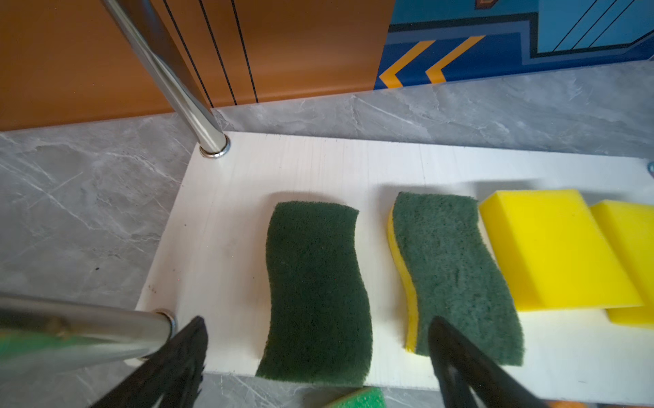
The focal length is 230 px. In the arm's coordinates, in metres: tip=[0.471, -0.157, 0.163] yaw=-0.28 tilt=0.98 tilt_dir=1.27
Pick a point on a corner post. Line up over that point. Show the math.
Corner post: at (81, 317)
Going straight down, the gripper lands at: (314, 334)
Error right in the image ≈ -0.107 m
Error up in the image ≈ 0.006 m
Image right, in the arm's axes = (cos(yaw), sin(yaw)) = (cos(-0.28), sin(-0.28)) = (0.961, -0.276)
Image up, in the arm's axes = (-sin(yaw), cos(yaw)) = (0.276, 0.961)
Move = error right * image right + error up * image up = -0.107 * (0.961, -0.276) + 0.006 * (0.276, 0.961) = (-0.101, 0.035) m
Target = tip + move = (0.471, -0.157) + (-0.101, 0.035) = (0.370, -0.122) m
Length of the move = sqrt((-0.101)^2 + 0.035^2) = 0.107 m
Lined up before the move (within 0.02 m)? 0.107 >= 0.02, so no
